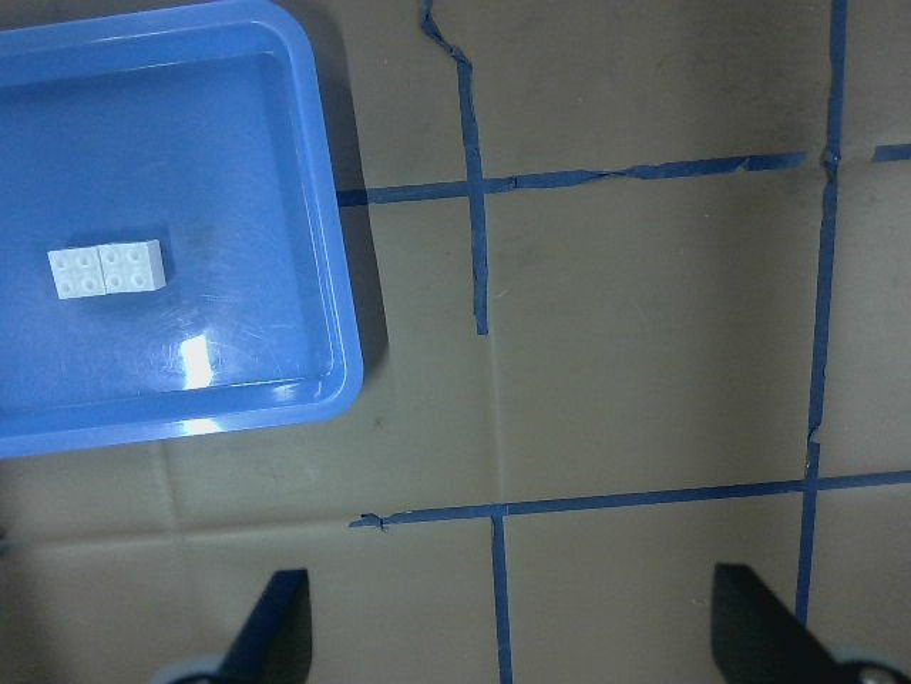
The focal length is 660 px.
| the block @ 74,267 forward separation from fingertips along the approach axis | 28.1 centimetres. |
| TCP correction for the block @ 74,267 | Left: 26.5 centimetres and up: 8.2 centimetres. |
